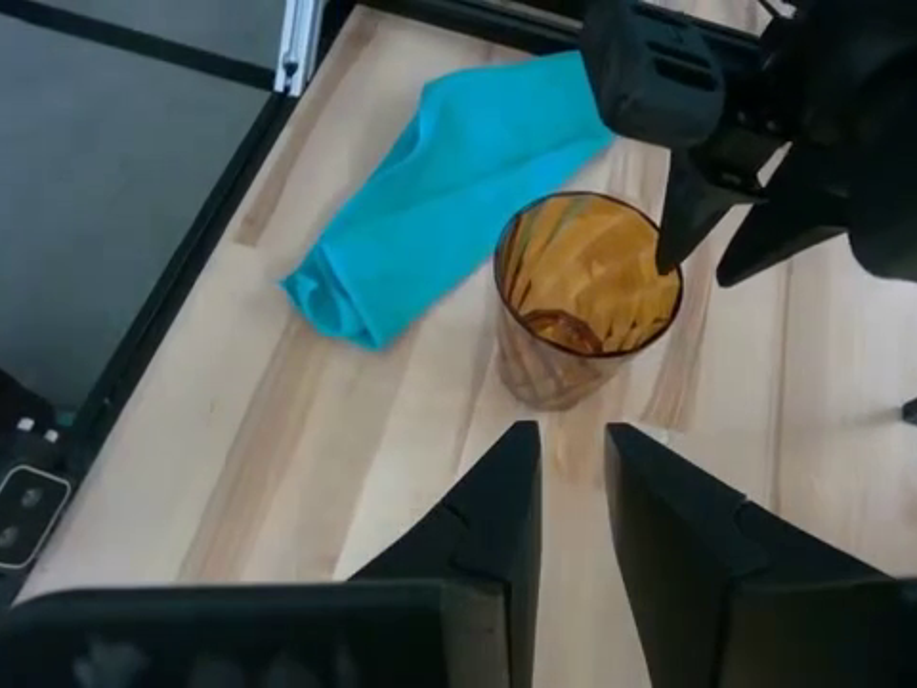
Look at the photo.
> Would a 10 cm forward shift leave the gripper's fingertips beyond the amber cup? (Y/N)
N.
> Is the amber cup to the right or left of the gripper in the image?
Right.
> Camera directions only: what left/right, up/down and forward/back move takes the teal cloth at column 503, row 134 to the amber cup at column 589, row 297?
5.3 cm to the right, 12.1 cm down and 7.7 cm back.
